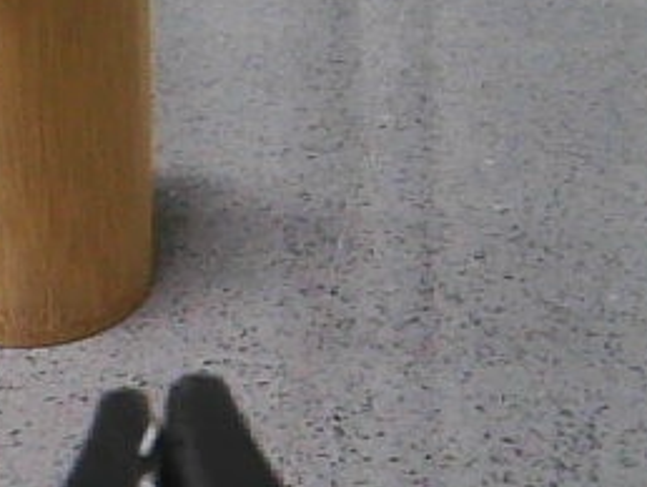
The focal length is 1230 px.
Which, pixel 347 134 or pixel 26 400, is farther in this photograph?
pixel 347 134

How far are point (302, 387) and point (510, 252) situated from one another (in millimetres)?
109

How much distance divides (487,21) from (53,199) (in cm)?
33.0

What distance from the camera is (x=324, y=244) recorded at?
0.453 metres

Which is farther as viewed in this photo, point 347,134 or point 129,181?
point 347,134

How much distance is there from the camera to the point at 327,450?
363 mm

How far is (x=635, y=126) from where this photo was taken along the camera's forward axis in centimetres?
54.3

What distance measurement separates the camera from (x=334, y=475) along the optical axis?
355 millimetres

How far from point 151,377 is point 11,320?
0.158ft

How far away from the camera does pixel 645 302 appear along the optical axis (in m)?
0.435

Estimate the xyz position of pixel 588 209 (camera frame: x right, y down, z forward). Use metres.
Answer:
(0.098, -0.013, 0.484)

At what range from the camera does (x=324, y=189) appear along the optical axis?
486mm

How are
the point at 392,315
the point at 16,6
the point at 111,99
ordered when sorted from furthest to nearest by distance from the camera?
the point at 392,315
the point at 111,99
the point at 16,6

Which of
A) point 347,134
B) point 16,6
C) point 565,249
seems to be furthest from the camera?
point 347,134

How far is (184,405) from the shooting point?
10.9 cm

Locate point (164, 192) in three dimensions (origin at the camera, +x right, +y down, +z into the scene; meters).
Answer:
(-0.061, -0.020, 0.477)

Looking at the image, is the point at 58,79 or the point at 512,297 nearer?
the point at 58,79

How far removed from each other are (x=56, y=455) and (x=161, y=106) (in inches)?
8.77

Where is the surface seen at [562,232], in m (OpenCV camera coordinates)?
(0.086, -0.005, 0.469)

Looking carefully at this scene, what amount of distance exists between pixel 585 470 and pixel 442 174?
164 mm

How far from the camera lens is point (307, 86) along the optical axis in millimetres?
562

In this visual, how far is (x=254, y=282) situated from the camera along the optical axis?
16.95 inches

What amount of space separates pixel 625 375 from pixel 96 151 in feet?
0.579
